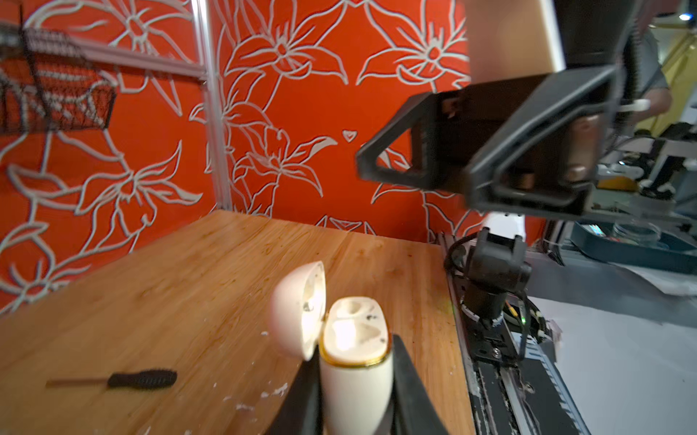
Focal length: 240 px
**Question:** how much farther is the surface at (506, 384) compared to the surface at (308, 384)
**Answer:** About 265 millimetres.

**Question:** Is the surface at (342, 157) nearer the camera than the cream-white charging case at (354, 384) is?
**Answer:** no

**Question:** What's the depth of the surface at (371, 292) in this frame?
**Answer:** It's roughly 486 millimetres from the lens.

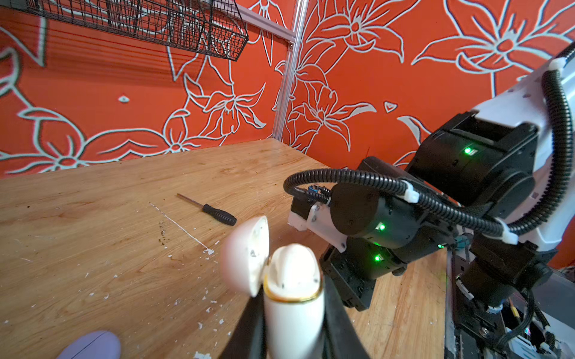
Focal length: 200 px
**Question:** how much farther is the surface at (221, 69) compared to the case at (293, 319)
**Answer:** About 584 millimetres.

**Question:** Is the surface at (317, 48) nearer the camera than the surface at (468, 220) is?
**Answer:** no

**Question:** What's the depth of the surface at (289, 297) in this frame?
**Answer:** It's roughly 65 millimetres from the lens.

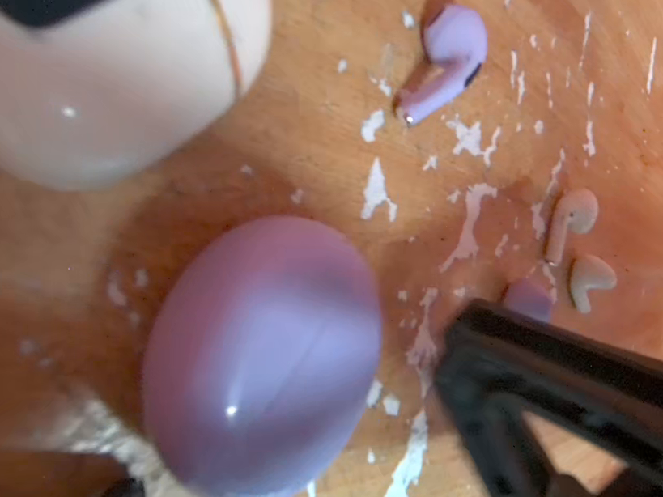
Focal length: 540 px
**Question:** What's the depth of the shut lavender charging case at (264, 356) in this frame?
**Answer:** It's roughly 89 millimetres from the lens.

